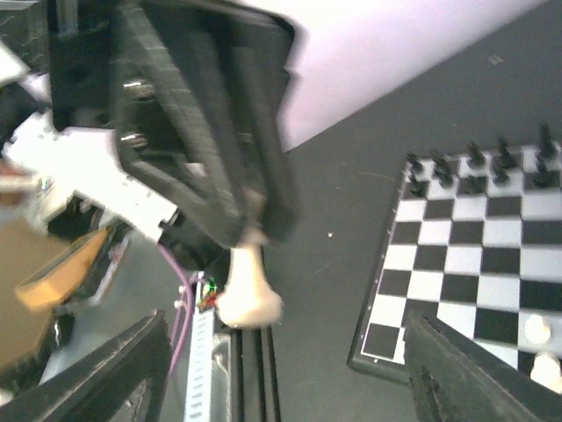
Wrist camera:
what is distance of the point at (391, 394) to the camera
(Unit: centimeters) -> about 31.2 centimeters
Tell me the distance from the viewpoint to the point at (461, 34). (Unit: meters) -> about 0.633 meters
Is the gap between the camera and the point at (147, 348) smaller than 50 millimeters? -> no
